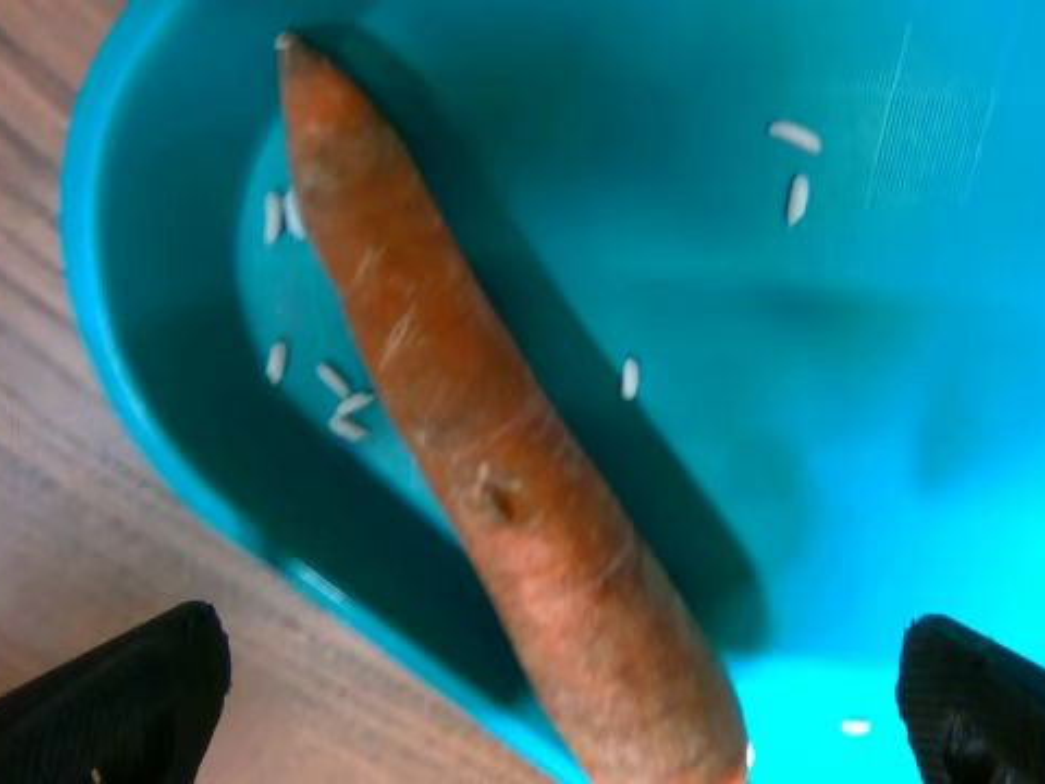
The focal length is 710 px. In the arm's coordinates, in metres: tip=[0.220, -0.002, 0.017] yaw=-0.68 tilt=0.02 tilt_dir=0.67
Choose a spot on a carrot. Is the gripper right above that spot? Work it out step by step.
Carrot: pixel (619, 663)
Spot straight below the gripper: (558, 617)
Error right in the image: about 0.009 m
Error up in the image: about -0.008 m
Image right, in the arm's axes = (cos(yaw), sin(yaw)) = (cos(-0.68), sin(-0.68)) = (0.778, -0.629)
Image up, in the arm's axes = (-sin(yaw), cos(yaw)) = (0.629, 0.778)
Move = error right * image right + error up * image up = 0.009 * (0.778, -0.629) + (-0.008) * (0.629, 0.778) = (0.002, -0.012) m
Target = tip + move = (0.220, -0.002) + (0.002, -0.012) = (0.222, -0.014) m
Length of the move = sqrt(0.002^2 + (-0.012)^2) = 0.012 m
Lined up (within 0.02 m)? 0.012 < 0.02, so yes
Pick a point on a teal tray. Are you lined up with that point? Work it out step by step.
Teal tray: pixel (939, 432)
Spot straight below the gripper: (558, 617)
Error right in the image: about 0.061 m
Error up in the image: about 0.018 m
Image right, in the arm's axes = (cos(yaw), sin(yaw)) = (cos(-0.68), sin(-0.68)) = (0.778, -0.629)
Image up, in the arm's axes = (-sin(yaw), cos(yaw)) = (0.629, 0.778)
Move = error right * image right + error up * image up = 0.061 * (0.778, -0.629) + 0.018 * (0.629, 0.778) = (0.059, -0.024) m
Target = tip + move = (0.220, -0.002) + (0.059, -0.024) = (0.279, -0.026) m
Length of the move = sqrt(0.059^2 + (-0.024)^2) = 0.064 m
Lined up (within 0.02 m)? 0.064 >= 0.02, so no
